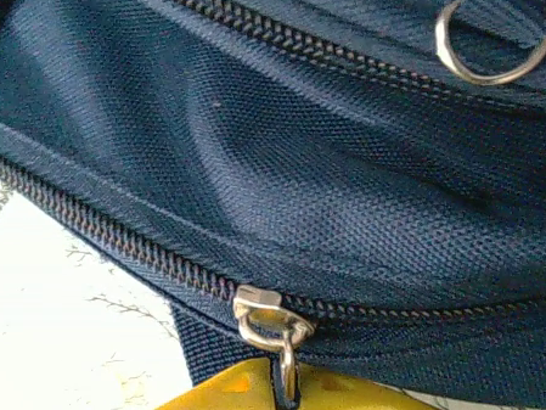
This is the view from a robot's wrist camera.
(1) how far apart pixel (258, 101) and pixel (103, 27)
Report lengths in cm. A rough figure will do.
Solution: 4 cm.
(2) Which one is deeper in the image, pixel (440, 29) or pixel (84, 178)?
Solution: Pixel (84, 178).
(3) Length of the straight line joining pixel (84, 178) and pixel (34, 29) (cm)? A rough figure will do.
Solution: 4 cm.
